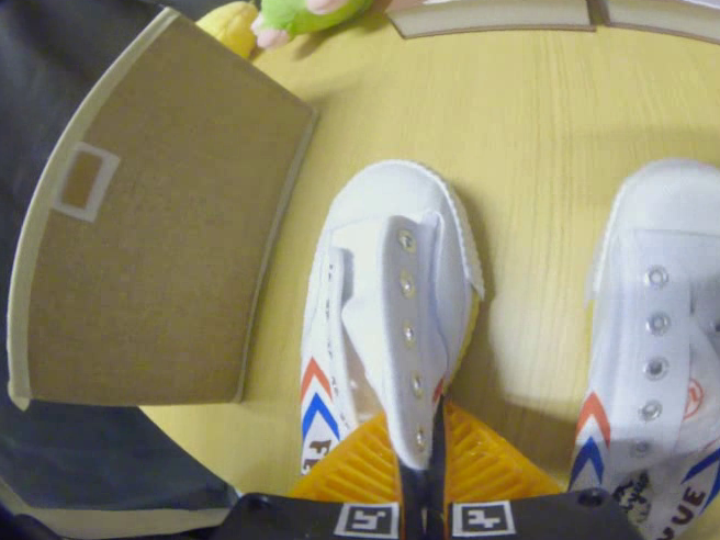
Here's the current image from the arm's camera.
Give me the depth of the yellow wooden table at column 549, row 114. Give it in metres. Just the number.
0.176
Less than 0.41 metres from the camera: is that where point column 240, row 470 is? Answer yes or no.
yes
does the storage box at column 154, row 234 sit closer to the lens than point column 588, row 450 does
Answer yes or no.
no
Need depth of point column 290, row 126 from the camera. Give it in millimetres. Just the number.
263
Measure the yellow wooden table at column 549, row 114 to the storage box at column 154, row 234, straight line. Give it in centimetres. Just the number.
24.9
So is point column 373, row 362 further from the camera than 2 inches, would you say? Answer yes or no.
yes
